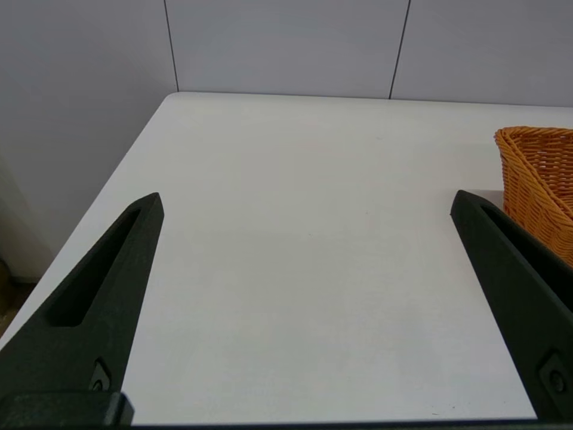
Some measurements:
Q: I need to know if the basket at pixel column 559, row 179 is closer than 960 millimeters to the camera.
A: Yes.
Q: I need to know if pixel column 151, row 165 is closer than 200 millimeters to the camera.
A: No.
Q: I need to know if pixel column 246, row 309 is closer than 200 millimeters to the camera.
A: No.
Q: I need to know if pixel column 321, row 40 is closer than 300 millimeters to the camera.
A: No.
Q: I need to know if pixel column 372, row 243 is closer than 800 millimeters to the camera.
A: Yes.
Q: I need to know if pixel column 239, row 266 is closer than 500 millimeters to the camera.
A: Yes.
